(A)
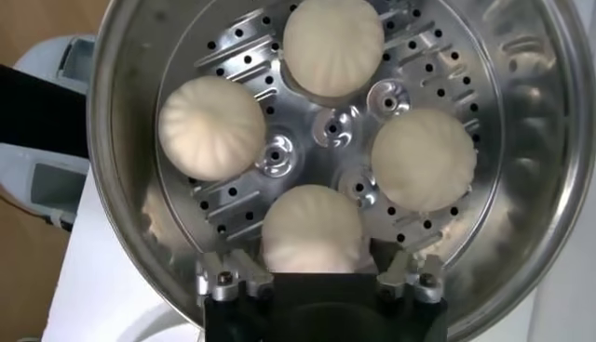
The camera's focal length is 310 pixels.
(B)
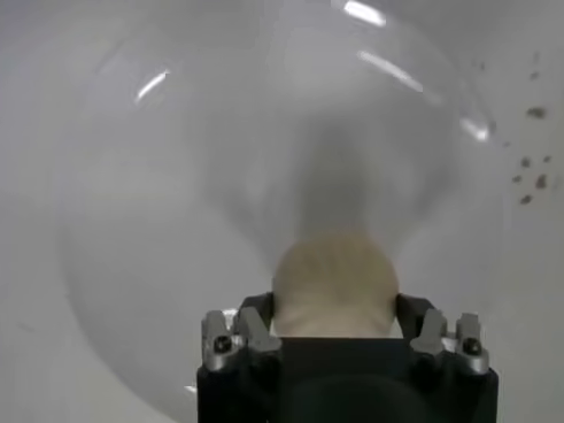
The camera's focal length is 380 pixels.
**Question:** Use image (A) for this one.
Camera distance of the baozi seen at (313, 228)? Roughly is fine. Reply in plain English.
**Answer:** About 22 centimeters from the camera.

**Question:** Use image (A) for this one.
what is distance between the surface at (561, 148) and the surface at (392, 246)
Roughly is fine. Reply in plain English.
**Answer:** 12 centimeters

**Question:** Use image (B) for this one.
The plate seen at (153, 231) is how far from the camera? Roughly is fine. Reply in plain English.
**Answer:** Somewhere near 29 centimeters.

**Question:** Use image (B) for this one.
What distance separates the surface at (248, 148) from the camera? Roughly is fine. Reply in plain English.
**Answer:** I'd estimate 29 centimeters.

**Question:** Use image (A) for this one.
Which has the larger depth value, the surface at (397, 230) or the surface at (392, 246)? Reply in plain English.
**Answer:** The surface at (397, 230), it's more distant.

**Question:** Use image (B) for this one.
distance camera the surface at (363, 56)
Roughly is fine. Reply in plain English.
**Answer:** I'd say 27 centimeters.

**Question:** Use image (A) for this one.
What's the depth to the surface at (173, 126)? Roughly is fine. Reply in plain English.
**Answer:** Looks like 20 centimeters.

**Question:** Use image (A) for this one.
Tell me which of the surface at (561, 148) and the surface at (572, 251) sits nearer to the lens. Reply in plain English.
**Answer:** The surface at (561, 148) is closest.

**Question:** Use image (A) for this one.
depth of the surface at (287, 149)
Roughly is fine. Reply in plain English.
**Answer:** The depth is 24 centimeters.

